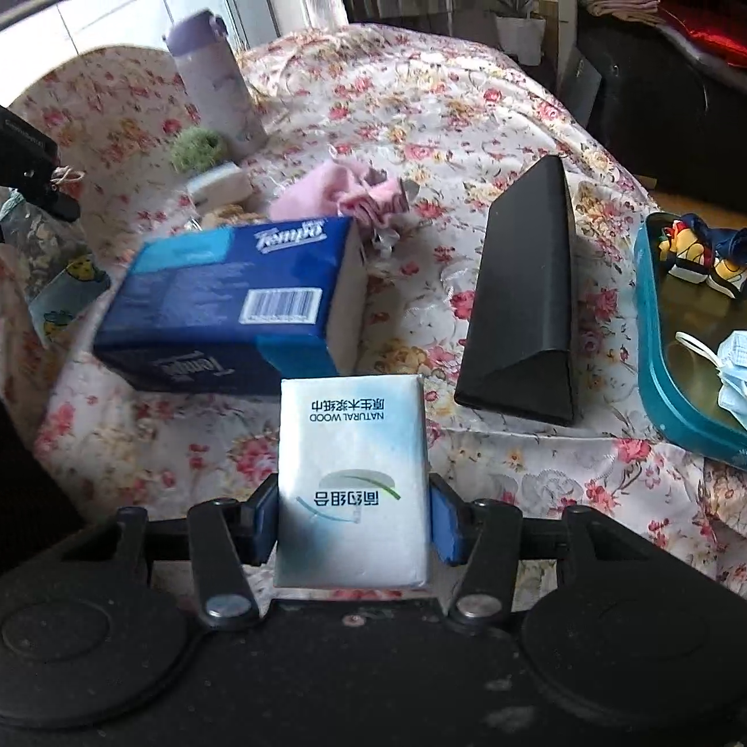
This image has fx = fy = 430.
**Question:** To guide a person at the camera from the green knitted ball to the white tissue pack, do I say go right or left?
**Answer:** right

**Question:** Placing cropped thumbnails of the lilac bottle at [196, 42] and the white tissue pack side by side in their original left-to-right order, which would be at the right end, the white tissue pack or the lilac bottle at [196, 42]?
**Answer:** the white tissue pack

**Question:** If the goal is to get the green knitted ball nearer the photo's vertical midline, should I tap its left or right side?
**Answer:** left

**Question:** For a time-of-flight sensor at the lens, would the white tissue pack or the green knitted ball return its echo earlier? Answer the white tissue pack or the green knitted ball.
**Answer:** the white tissue pack

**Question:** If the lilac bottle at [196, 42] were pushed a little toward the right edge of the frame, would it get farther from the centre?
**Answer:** no

